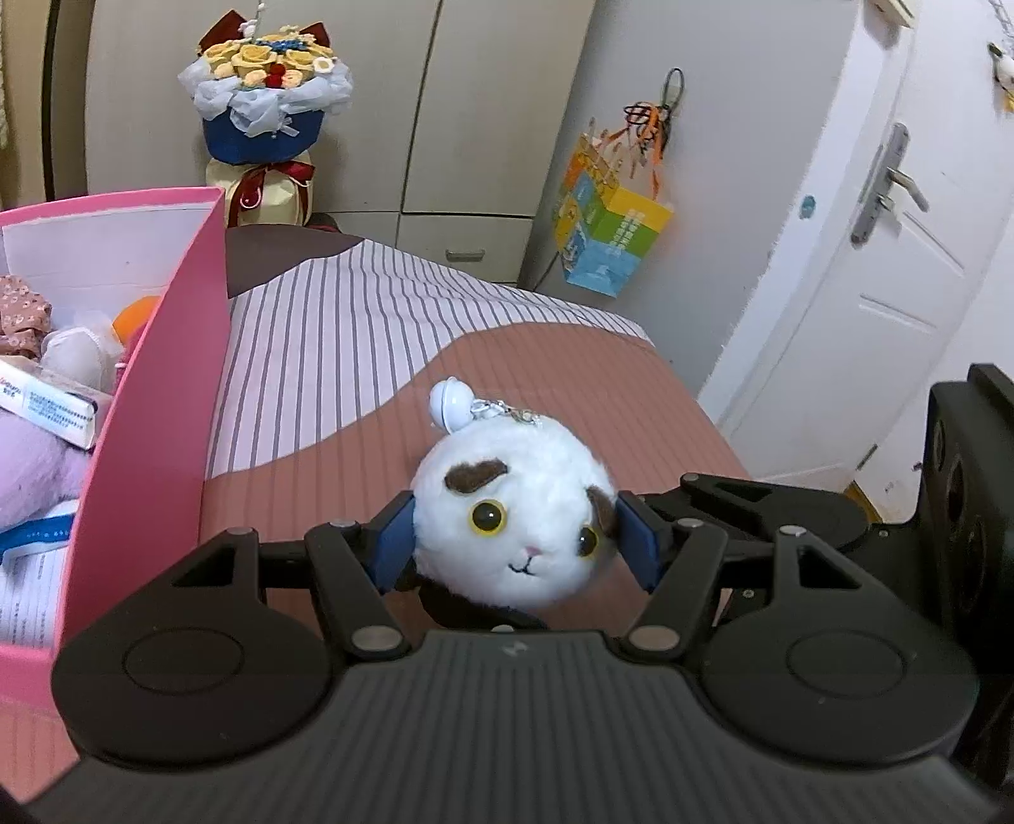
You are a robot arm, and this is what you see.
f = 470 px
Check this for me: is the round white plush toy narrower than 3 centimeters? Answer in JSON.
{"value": false}
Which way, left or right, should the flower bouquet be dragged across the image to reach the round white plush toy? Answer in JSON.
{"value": "right"}
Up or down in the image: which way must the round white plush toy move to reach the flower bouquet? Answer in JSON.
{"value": "up"}
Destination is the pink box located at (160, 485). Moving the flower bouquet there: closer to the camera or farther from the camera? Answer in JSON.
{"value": "closer"}
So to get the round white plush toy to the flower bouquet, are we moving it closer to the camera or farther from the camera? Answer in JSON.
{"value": "farther"}
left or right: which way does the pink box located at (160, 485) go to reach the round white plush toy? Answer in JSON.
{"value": "right"}
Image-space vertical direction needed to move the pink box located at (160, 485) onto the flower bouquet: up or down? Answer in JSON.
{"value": "up"}
